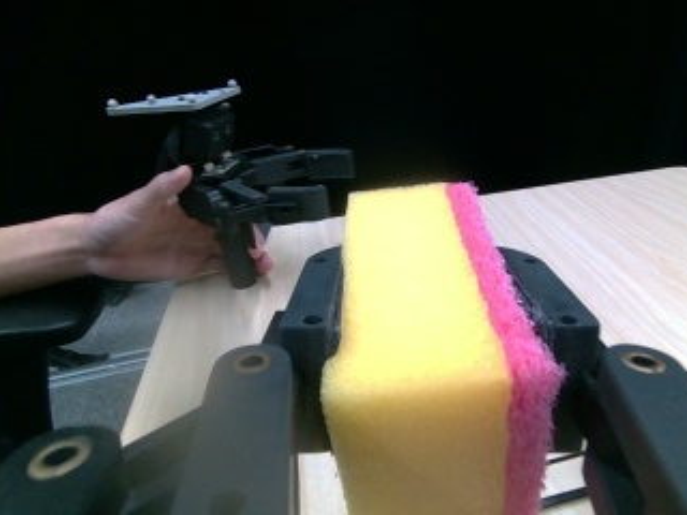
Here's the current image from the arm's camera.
<question>Compare the depth of the point at (9, 234) and the point at (67, 151); which is closer to the camera?</question>
<answer>The point at (9, 234)</answer>
<question>Compare the depth of the point at (381, 434) and the point at (162, 331); which is closer to the camera?</question>
<answer>The point at (381, 434)</answer>
<question>Compare the depth of the point at (183, 303) and the point at (578, 149); which is closer to the camera?</question>
<answer>The point at (183, 303)</answer>
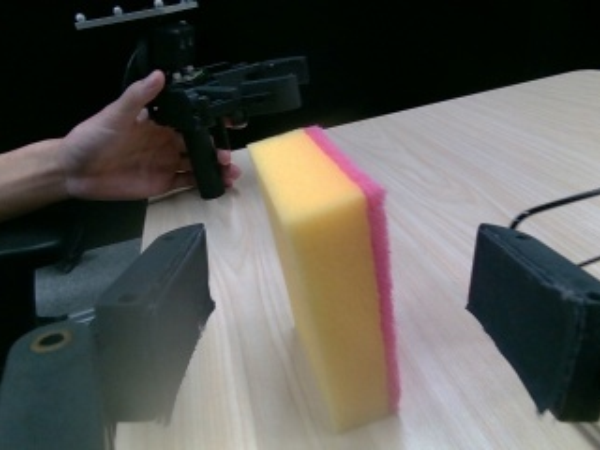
<question>Compare the depth of the point at (233, 332) and the point at (499, 419); which is closer to the camera?</question>
<answer>The point at (499, 419)</answer>
<question>Compare the depth of the point at (145, 340) and the point at (222, 218); which is closer to the camera?</question>
<answer>The point at (145, 340)</answer>
<question>Compare the depth of the point at (464, 426) and the point at (589, 257); which is closer to the camera?</question>
<answer>The point at (464, 426)</answer>
